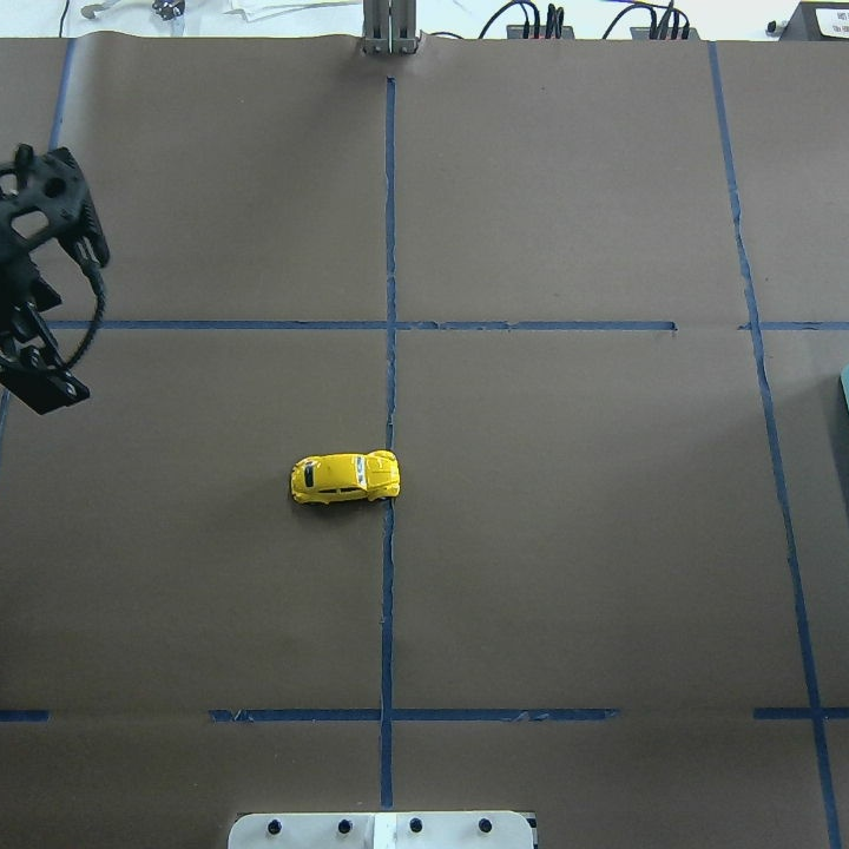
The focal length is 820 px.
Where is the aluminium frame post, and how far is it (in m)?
(389, 27), 0.990 m
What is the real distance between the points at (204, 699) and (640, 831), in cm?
40.8
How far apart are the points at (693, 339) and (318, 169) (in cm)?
47.1
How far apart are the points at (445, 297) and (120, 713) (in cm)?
52.9
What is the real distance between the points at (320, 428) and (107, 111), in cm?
48.2
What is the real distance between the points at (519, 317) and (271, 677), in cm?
45.1
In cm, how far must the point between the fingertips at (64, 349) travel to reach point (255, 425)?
22.8
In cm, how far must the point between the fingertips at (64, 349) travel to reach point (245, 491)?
23.2
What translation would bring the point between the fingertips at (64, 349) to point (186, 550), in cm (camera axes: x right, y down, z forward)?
6.4, 18.5, 13.5
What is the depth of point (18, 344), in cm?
56.5
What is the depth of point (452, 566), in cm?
80.2
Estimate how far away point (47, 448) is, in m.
0.845
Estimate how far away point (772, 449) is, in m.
0.853
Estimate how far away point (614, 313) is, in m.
0.903
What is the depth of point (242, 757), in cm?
74.0
